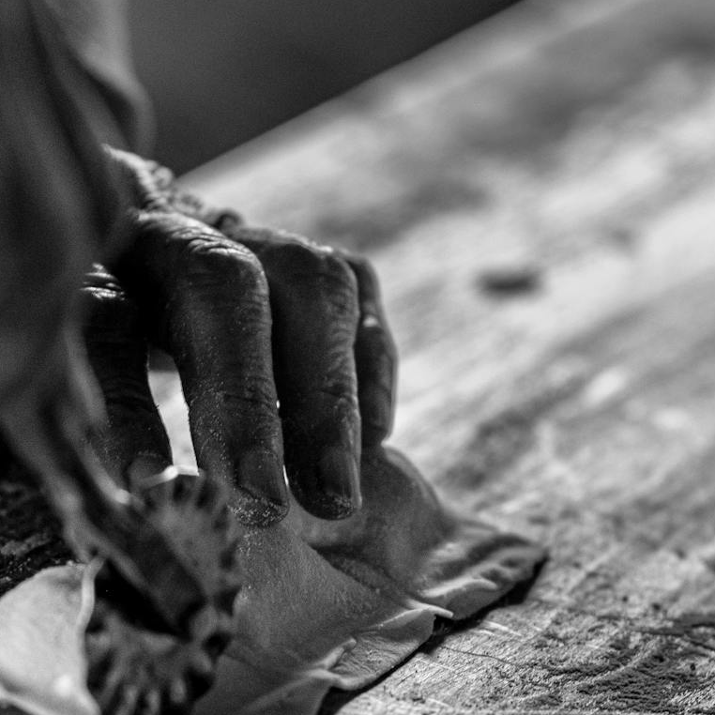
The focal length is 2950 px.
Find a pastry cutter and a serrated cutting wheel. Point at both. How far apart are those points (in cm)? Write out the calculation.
Pastry cutter: pixel (130, 556), depth ≈ 49.0 cm
Serrated cutting wheel: pixel (150, 648), depth ≈ 50.0 cm
Difference in the image plane ≈ 1.6 cm
Depth difference = 50.0 − 49.0 = 1.0 cm
Distance = √(difference in the image plane² + depth difference²) = √(1.6² + 1.0²) = 1.9 cm
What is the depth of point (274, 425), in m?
0.542
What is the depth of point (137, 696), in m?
0.497
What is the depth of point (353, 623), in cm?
55.2
